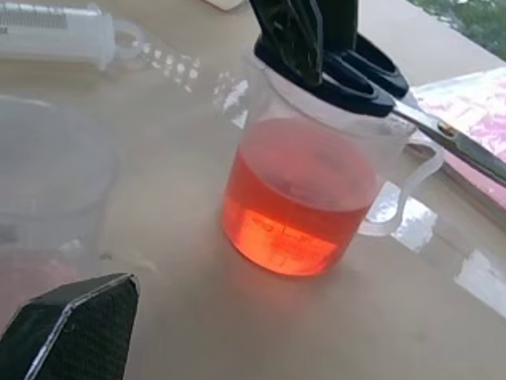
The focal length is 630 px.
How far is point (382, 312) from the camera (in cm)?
35.7
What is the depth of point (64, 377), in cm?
7.4
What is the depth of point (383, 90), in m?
0.313
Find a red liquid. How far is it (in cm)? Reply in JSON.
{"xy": [299, 213], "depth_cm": 32.4}
